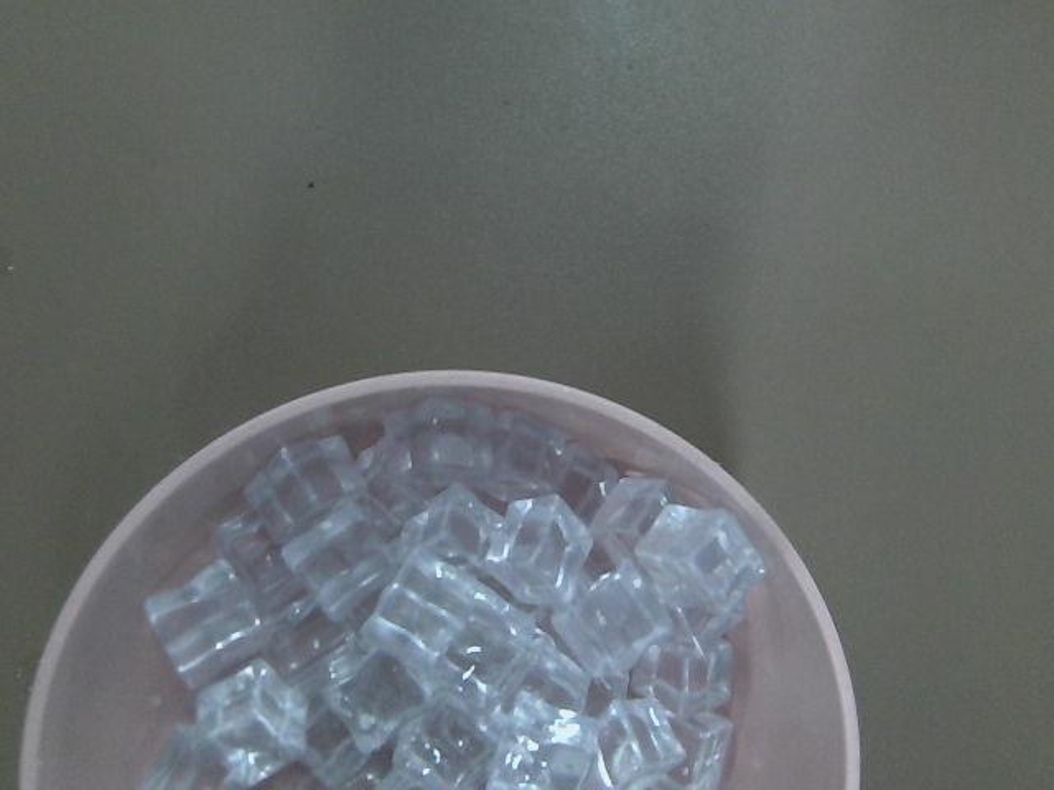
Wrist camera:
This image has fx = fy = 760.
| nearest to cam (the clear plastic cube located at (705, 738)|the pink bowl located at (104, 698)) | pink bowl |
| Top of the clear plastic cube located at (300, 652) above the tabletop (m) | 0.060 |
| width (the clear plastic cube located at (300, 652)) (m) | 0.017 |
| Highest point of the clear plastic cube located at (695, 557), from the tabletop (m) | 0.084 |
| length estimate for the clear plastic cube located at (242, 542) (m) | 0.034 |
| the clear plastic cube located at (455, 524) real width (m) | 0.021 |
